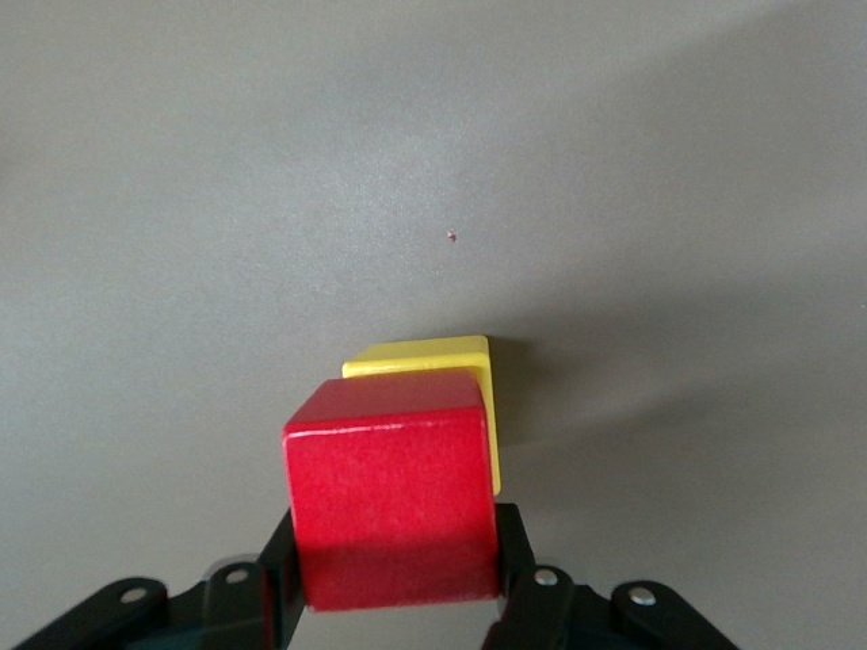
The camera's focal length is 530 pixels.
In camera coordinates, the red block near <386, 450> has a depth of 12.6 centimeters.
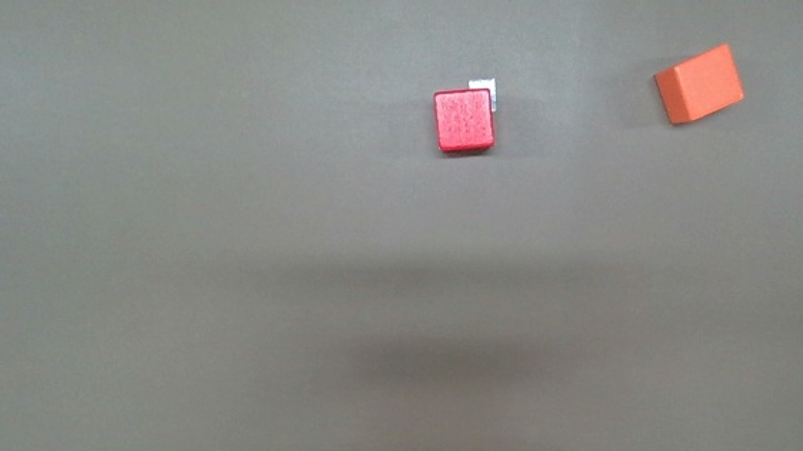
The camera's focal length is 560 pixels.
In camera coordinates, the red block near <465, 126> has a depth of 48.2 centimeters.
